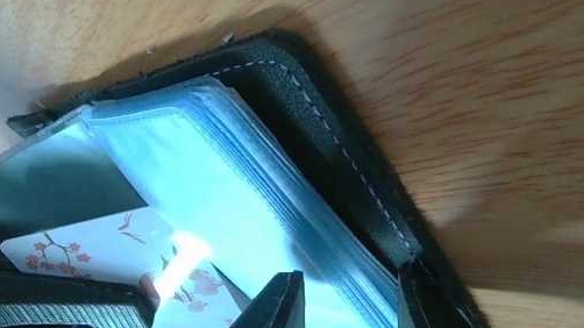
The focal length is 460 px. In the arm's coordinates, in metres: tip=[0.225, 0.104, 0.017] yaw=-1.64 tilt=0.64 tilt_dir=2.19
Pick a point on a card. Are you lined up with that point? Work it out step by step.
Card: at (130, 248)
Where the gripper would land if lowered vertically: (355, 289)
Gap right in the image ≈ -0.067 m
Gap up in the image ≈ -0.027 m, ignoring height (the point only appears above the landing spot because of the viewpoint)
Image right, in the arm's axes = (cos(yaw), sin(yaw)) = (cos(-1.64), sin(-1.64)) = (-0.069, -0.998)
Image up, in the arm's axes = (-sin(yaw), cos(yaw)) = (0.998, -0.069)
Move = gap right × image right + gap up × image up = -0.067 × (-0.069, -0.998) + (-0.027) × (0.998, -0.069) = (-0.022, 0.069) m
Goal = tip + move = (0.225, 0.104) + (-0.022, 0.069) = (0.203, 0.173) m
Length of the move = √((-0.022)² + 0.069²) = 0.072 m
Lined up (within 0.02 m)? 0.072 ≥ 0.02, so no
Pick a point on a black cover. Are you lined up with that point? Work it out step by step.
Black cover: at (277, 73)
Where the gripper would land if lowered vertically: (355, 289)
Gap right in the image ≈ -0.016 m
Gap up in the image ≈ 0.048 m
Image right, in the arm's axes = (cos(yaw), sin(yaw)) = (cos(-1.64), sin(-1.64)) = (-0.069, -0.998)
Image up, in the arm's axes = (-sin(yaw), cos(yaw)) = (0.998, -0.069)
Move = gap right × image right + gap up × image up = -0.016 × (-0.069, -0.998) + 0.048 × (0.998, -0.069) = (0.049, 0.013) m
Goal = tip + move = (0.225, 0.104) + (0.049, 0.013) = (0.274, 0.117) m
Length of the move = √(0.049² + 0.013²) = 0.051 m
Lined up (within 0.02 m)? 0.051 ≥ 0.02, so no
